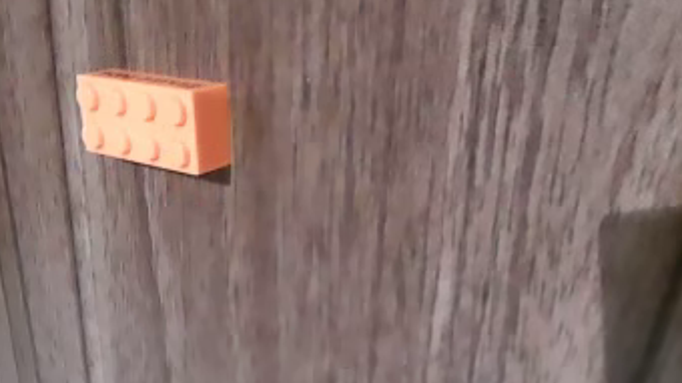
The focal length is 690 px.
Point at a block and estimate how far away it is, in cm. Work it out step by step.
Position in the image: (153, 121)
Edges: (148, 165), (159, 76)
Apparent size = √((159 − 148)² + (165 − 76)²) = 90 px
True size ≈ 1.8 cm
Distance = focal length × true size ÷ apparent size = 690 × 1.8 ÷ 90 = 13.8 cm
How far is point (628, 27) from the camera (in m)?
0.097
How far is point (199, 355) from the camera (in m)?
0.176
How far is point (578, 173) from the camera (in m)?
0.108
